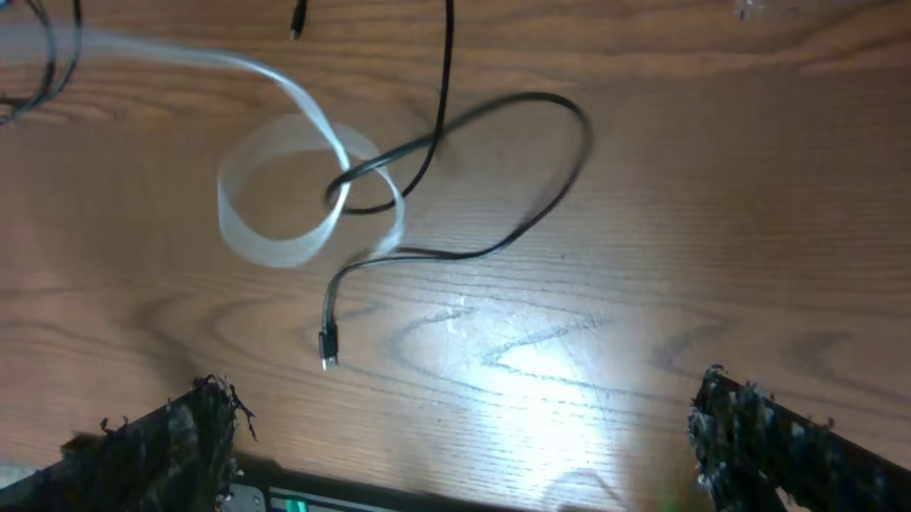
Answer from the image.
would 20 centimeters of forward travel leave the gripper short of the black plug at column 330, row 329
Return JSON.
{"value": true}

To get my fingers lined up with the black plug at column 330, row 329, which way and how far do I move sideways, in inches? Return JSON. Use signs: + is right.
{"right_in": -4.6}

